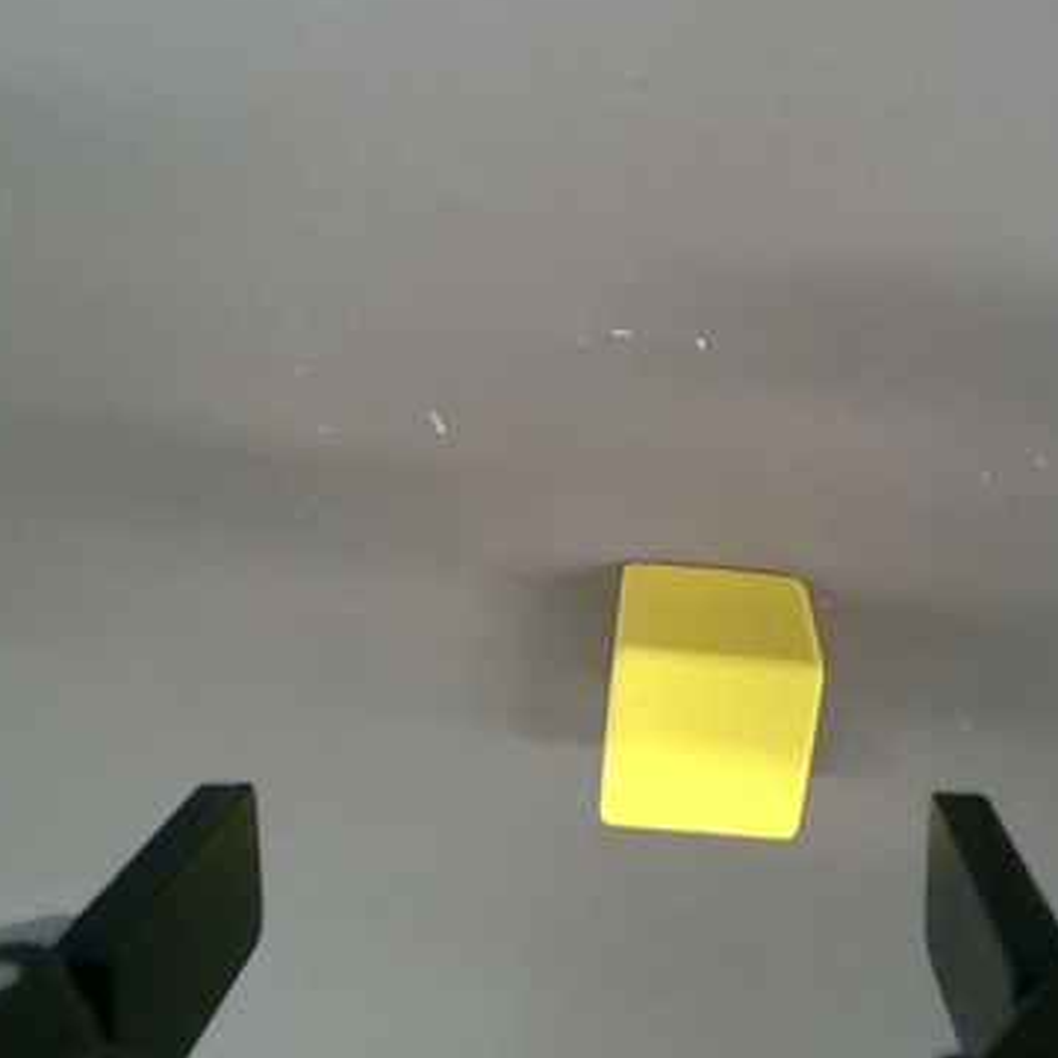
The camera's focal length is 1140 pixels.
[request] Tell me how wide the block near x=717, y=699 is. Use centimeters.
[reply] 5.0 centimeters.
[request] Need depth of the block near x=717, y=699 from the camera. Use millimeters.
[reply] 268 millimeters.
